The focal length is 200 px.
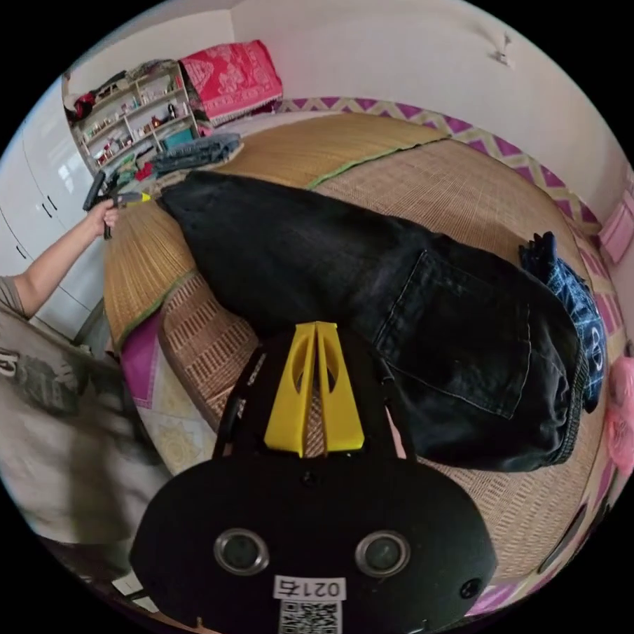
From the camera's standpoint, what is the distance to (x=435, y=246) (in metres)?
0.309

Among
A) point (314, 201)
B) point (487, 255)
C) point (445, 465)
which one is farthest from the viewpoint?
point (314, 201)

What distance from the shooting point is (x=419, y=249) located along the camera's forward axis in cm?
31.1

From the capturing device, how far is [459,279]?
27.1 centimetres

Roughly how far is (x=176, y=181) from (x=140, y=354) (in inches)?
30.22

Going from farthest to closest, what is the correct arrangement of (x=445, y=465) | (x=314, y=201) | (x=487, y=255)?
(x=314, y=201) > (x=487, y=255) > (x=445, y=465)

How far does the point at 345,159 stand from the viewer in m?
0.546

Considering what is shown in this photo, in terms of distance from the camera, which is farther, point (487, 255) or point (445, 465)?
point (487, 255)

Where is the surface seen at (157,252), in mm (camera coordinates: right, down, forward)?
(-400, -165, 395)

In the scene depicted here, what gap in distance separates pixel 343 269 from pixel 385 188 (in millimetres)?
337

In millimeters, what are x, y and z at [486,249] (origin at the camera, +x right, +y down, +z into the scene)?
(385, -158, 342)

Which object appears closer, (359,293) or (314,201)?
(359,293)

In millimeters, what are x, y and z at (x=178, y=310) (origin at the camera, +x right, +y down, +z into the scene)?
(-252, -13, 315)

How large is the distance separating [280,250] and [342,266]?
4.32 inches

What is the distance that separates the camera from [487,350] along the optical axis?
0.675 feet

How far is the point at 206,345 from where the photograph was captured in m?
0.284

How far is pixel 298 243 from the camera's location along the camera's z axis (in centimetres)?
33.3

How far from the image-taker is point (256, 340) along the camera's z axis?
0.926 feet

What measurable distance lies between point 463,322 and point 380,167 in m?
0.566

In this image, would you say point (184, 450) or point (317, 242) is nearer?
point (184, 450)

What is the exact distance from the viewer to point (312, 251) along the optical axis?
1.054 feet

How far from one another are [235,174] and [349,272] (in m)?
0.587

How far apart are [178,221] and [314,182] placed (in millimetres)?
382
